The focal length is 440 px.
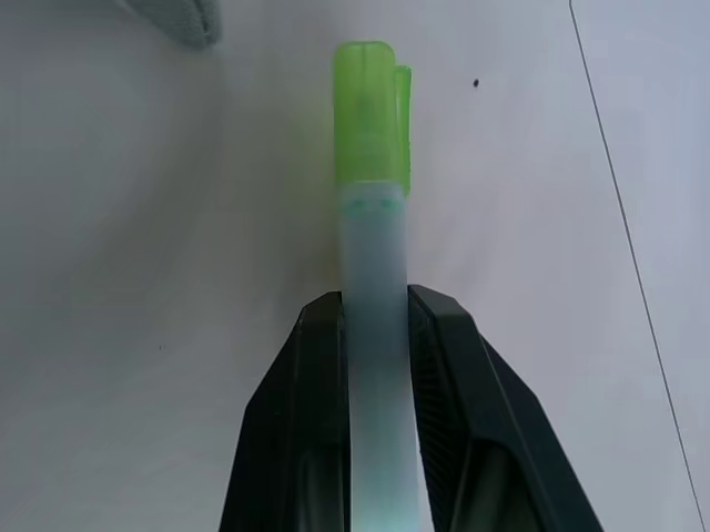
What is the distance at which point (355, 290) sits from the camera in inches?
3.54

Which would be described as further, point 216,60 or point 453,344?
point 216,60

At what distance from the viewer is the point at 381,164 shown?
91 mm

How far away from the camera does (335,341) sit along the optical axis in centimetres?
7.1

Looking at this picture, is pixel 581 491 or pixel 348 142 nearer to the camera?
pixel 581 491

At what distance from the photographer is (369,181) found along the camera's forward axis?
0.091m

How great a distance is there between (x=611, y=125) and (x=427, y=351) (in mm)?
169

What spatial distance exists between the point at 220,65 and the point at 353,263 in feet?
0.199

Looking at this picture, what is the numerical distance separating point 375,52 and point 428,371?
2.65 inches

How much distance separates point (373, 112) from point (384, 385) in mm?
57

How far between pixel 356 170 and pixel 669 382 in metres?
0.191

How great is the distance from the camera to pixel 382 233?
91 mm

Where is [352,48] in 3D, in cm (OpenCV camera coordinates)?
(0.1, -4.7, 9.4)

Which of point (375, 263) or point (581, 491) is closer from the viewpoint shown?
point (581, 491)

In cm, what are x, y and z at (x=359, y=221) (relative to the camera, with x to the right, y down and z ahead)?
(0.2, -0.9, 9.1)

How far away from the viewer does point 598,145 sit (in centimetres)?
18.3

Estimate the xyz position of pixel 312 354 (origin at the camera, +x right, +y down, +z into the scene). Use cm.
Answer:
(-0.6, 1.4, 6.9)

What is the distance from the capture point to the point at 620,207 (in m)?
0.187

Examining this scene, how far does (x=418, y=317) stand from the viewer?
0.267 feet

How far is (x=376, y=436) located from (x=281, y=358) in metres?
0.032

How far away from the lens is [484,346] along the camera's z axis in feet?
0.226
